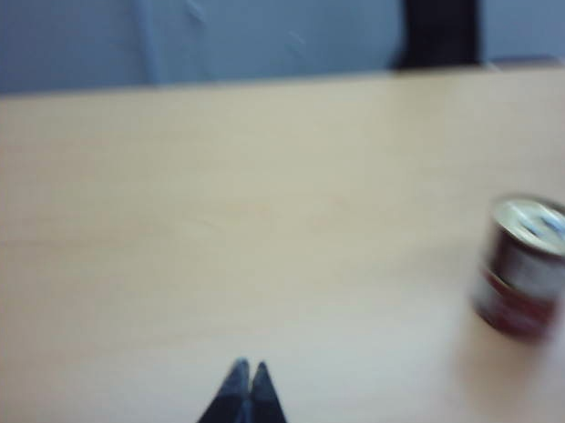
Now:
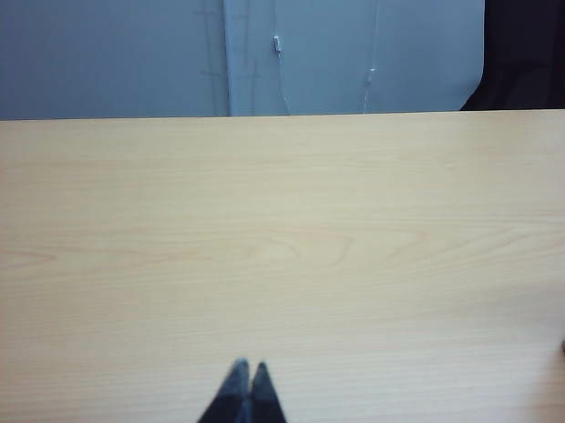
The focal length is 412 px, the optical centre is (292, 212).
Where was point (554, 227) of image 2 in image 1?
[466, 186]
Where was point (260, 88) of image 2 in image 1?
[182, 60]
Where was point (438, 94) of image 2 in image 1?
[364, 60]
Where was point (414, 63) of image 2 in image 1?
[338, 29]
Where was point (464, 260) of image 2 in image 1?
[383, 225]
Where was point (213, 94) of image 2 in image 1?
[132, 67]
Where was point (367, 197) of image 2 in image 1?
[289, 169]
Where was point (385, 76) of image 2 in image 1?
[312, 44]
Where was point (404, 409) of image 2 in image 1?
[324, 381]
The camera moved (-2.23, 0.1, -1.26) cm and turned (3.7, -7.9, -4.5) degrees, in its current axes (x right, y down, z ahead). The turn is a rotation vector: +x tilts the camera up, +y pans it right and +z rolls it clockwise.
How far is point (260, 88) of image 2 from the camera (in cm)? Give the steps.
Match in image 1: (182, 60)
Lens distortion: small
Without the rotation = (182, 60) rotated by (-3.7, 7.9, 4.5) degrees = (253, 87)
Parallax in x = 253 - 260 = -7 px, too small to triangulate
Estimated depth ≈ 188.2 cm
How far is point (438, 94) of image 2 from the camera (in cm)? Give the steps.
Match in image 1: (364, 60)
Lens distortion: small
Without the rotation = (364, 60) rotated by (-3.7, 7.9, 4.5) degrees = (433, 93)
Parallax in x = 433 - 438 = -5 px, too small to triangulate
Estimated depth ≈ 198.4 cm
